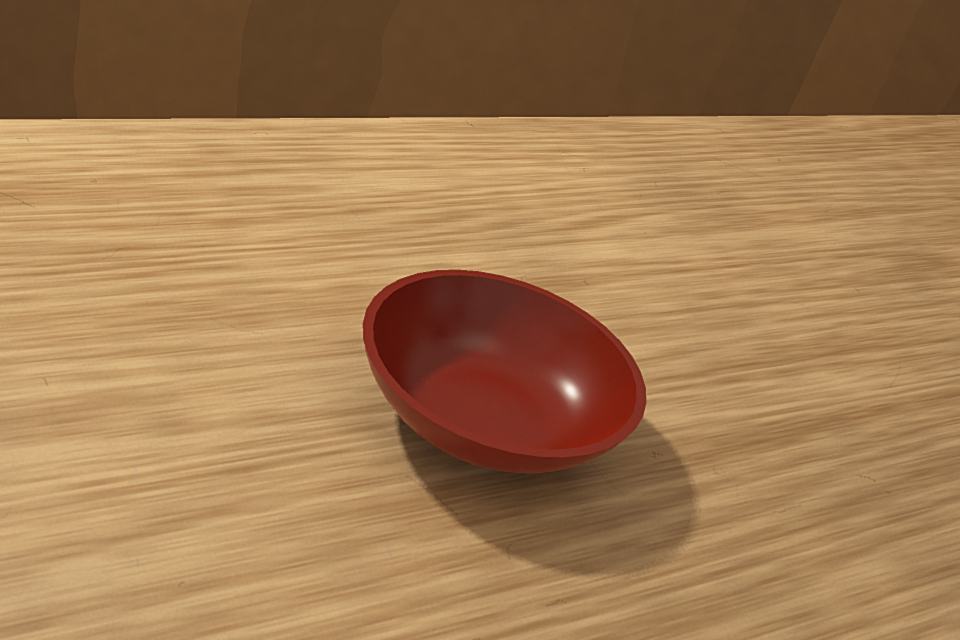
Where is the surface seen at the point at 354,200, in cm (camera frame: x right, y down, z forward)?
(-4.5, -4.3, 46.9)

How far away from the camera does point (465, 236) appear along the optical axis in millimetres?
470

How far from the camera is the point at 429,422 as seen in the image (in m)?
0.34

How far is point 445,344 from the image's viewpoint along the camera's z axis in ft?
1.32

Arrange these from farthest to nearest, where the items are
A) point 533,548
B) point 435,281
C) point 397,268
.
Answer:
point 397,268
point 435,281
point 533,548

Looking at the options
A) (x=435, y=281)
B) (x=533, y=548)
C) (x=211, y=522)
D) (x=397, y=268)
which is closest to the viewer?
(x=211, y=522)

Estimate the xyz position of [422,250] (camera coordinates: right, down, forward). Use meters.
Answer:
(-0.020, -0.024, 0.455)

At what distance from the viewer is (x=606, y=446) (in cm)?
35.4

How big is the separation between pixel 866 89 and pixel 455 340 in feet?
2.08

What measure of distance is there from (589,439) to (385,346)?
0.07 meters

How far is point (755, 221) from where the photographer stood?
21.56 inches

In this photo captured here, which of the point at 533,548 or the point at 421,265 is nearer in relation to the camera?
the point at 533,548

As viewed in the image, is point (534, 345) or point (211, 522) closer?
point (211, 522)

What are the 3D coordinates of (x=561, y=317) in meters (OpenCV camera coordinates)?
(0.025, -0.001, 0.407)

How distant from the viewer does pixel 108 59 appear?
0.63 metres

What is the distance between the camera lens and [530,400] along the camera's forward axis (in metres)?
0.40

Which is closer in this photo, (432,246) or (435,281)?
(435,281)

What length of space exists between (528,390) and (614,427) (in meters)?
0.04

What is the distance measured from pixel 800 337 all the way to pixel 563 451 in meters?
0.17

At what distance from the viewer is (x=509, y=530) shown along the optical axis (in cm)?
35.2

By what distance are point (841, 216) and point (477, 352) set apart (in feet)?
0.79

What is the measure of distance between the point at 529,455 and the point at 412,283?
76 mm

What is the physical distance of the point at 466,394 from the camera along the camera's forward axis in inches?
15.29
